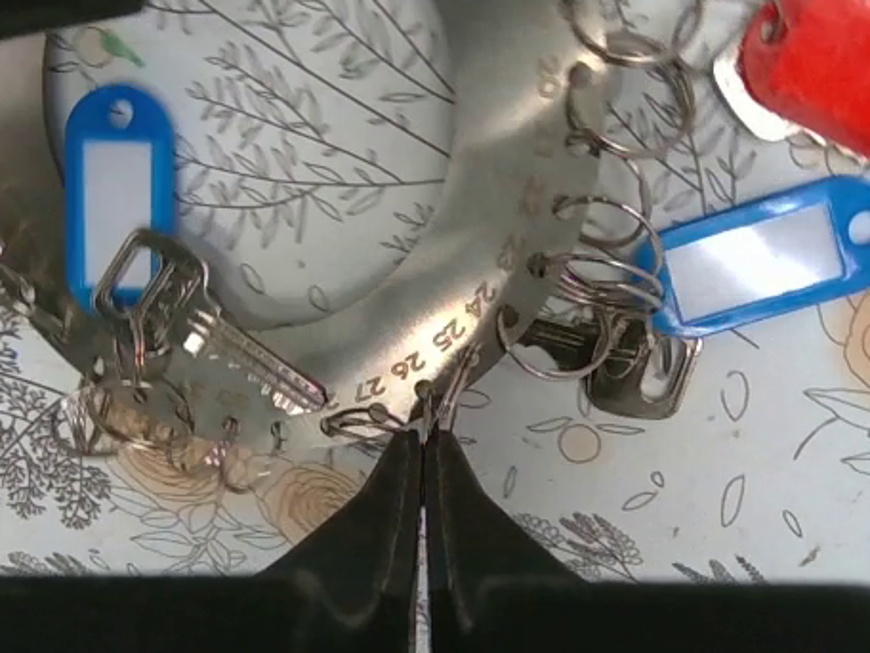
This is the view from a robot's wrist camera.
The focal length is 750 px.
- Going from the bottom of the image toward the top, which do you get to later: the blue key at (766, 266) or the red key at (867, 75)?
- the red key
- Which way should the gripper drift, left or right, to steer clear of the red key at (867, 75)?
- left
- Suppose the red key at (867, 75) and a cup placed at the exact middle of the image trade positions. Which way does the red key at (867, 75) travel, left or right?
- left
